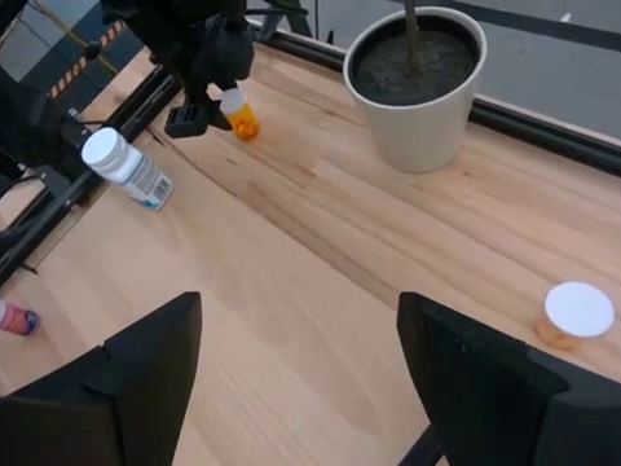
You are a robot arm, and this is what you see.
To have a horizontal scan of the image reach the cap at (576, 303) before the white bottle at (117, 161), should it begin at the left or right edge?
right
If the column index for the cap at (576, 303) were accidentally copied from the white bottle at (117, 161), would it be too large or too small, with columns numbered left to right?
too small
